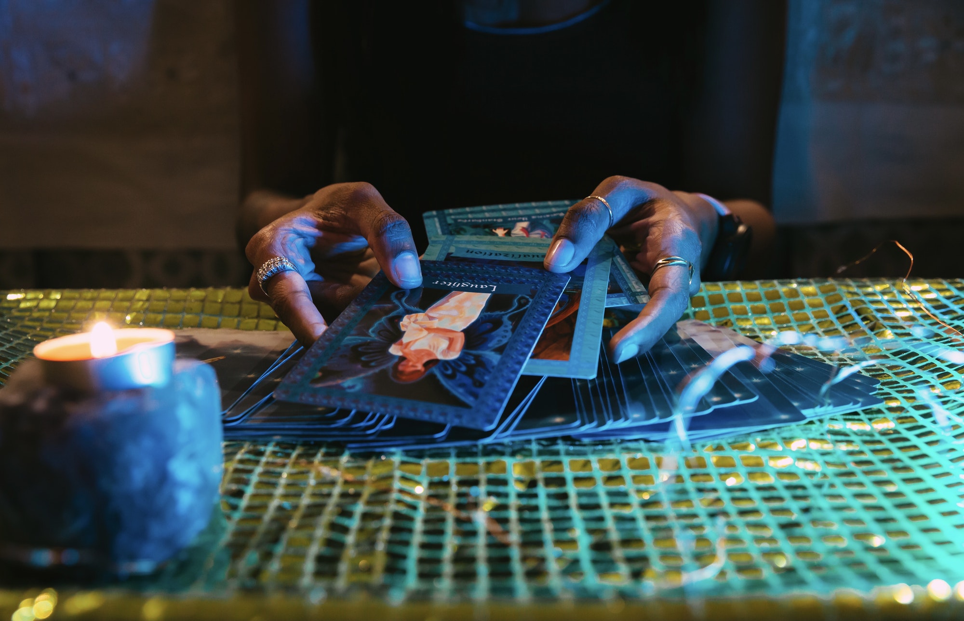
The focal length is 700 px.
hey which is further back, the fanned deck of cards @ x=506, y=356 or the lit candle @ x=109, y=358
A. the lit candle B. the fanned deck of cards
B
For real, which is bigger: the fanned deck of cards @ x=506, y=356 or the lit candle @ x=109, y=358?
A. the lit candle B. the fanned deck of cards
B
